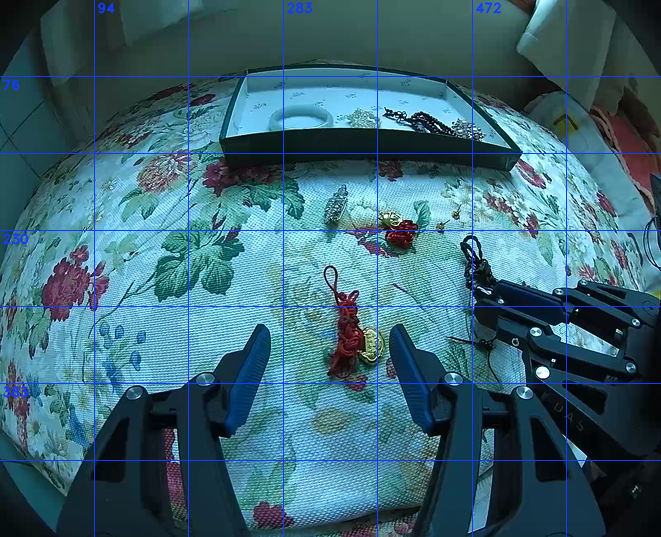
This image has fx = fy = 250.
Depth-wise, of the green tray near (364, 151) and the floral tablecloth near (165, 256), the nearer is the floral tablecloth.
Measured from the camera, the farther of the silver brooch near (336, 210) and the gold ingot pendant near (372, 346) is the silver brooch.
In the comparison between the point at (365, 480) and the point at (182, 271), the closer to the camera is the point at (365, 480).
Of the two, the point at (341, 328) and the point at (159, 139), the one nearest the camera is the point at (341, 328).
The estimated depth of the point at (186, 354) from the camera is 12.9 centimeters.
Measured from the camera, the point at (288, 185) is 20.0 centimeters away.
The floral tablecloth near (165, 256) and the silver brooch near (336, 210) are 13.1 centimeters apart.
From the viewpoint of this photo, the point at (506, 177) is 24.2 centimeters away.
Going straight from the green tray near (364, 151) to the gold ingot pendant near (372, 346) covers 16.7 centimeters.
